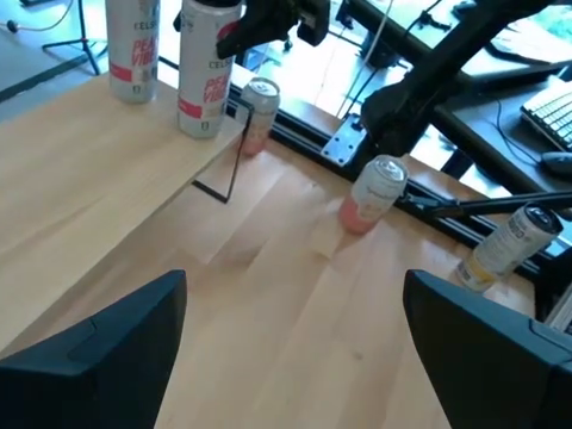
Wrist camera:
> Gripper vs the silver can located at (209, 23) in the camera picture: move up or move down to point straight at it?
up
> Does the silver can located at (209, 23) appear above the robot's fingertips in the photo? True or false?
true
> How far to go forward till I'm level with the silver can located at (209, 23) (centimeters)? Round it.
30
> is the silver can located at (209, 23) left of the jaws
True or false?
true
